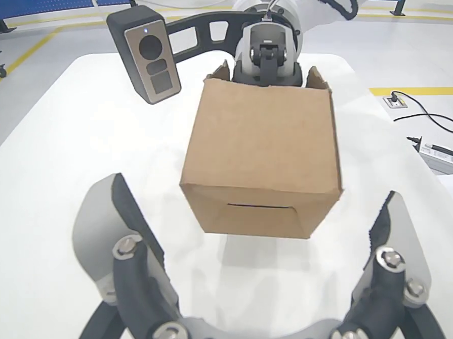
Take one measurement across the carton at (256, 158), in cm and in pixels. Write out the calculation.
Physical size: about 7.9 cm
Edges: (186, 154), (339, 164)
Apparent size = sqrt((339 - 186)^2 + (164 - 154)^2) = 153 px
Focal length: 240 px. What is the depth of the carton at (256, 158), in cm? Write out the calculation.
Depth = focal length * physical size / apparent size = 240 * 7.9 / 153 = 12.4 cm
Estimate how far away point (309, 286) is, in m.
0.218
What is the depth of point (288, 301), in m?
0.209
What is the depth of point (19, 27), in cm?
247.7
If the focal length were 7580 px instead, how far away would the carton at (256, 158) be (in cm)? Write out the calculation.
Depth = focal length * physical size / apparent size = 7580 * 7.9 / 153 = 391.4 cm
